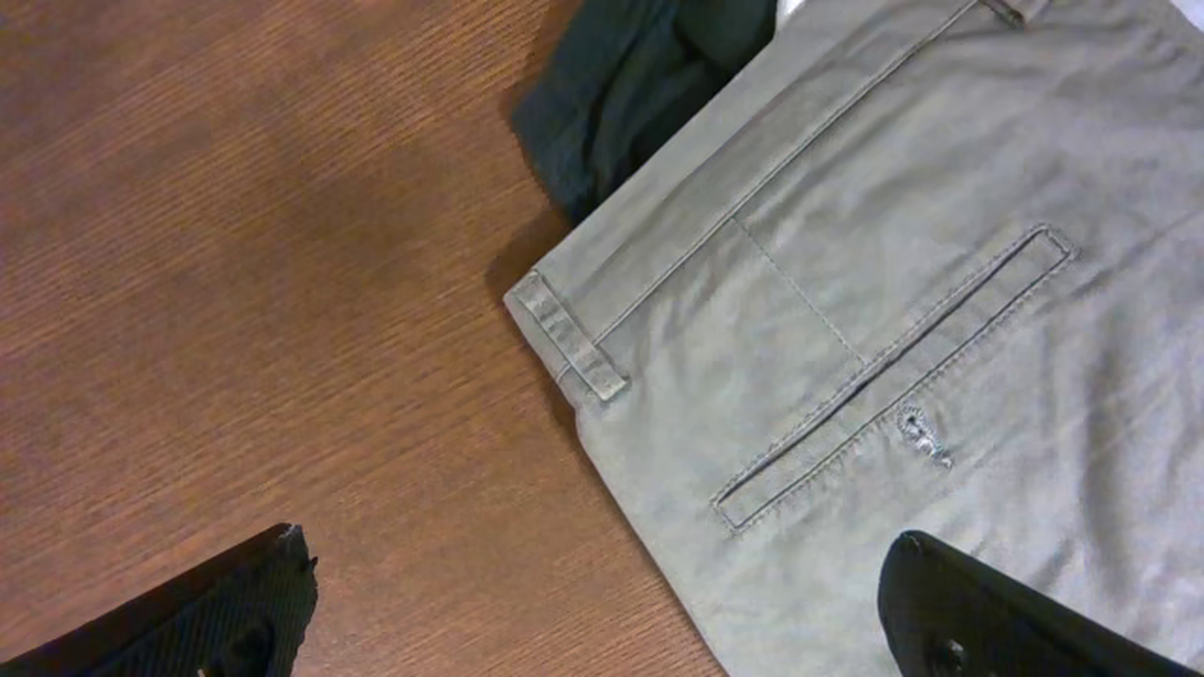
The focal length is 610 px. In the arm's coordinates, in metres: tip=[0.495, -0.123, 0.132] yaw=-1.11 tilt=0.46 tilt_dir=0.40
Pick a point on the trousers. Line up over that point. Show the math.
Trousers: at (862, 318)
Going straight down, the gripper lands at: (588, 444)
Offset right in the image ≈ 0.091 m
Offset up in the image ≈ 0.044 m
Image right, in the arm's axes = (cos(yaw), sin(yaw)) = (cos(-1.11), sin(-1.11)) = (0.445, -0.896)
Image up, in the arm's axes = (-sin(yaw), cos(yaw)) = (0.896, 0.445)
Move = offset right × image right + offset up × image up = 0.091 × (0.445, -0.896) + 0.044 × (0.896, 0.445) = (0.080, -0.062) m
Target = tip + move = (0.495, -0.123) + (0.080, -0.062) = (0.575, -0.185) m
Length of the move = √(0.080² + (-0.062)²) = 0.101 m
Lined up to begin with (within 0.02 m)? 0.101 ≥ 0.02, so no
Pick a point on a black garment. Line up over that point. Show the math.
Black garment: at (649, 55)
Going straight down, the gripper lands at: (588, 444)
Offset right in the image ≈ 0.022 m
Offset up in the image ≈ 0.141 m
Image right, in the arm's axes = (cos(yaw), sin(yaw)) = (cos(-1.11), sin(-1.11)) = (0.445, -0.896)
Image up, in the arm's axes = (-sin(yaw), cos(yaw)) = (0.896, 0.445)
Move = offset right × image right + offset up × image up = 0.022 × (0.445, -0.896) + 0.141 × (0.896, 0.445) = (0.136, 0.043) m
Target = tip + move = (0.495, -0.123) + (0.136, 0.043) = (0.631, -0.080) m
Length of the move = √(0.136² + 0.043²) = 0.143 m
Lined up to begin with (within 0.02 m)? 0.143 ≥ 0.02, so no
